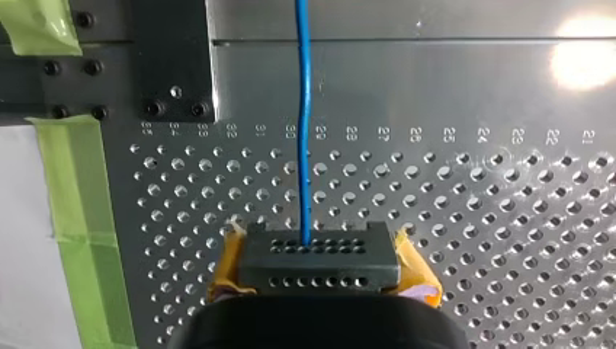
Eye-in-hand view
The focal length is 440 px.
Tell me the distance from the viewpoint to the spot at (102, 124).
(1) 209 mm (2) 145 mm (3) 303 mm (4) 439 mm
3

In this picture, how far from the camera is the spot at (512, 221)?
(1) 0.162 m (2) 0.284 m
2

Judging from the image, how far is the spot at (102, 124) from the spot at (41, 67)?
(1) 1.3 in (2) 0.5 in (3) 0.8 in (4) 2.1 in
4

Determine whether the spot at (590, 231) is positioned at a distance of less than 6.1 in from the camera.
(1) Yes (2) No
2

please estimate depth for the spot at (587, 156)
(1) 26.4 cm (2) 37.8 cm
1

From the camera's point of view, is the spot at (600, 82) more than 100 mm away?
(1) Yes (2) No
1

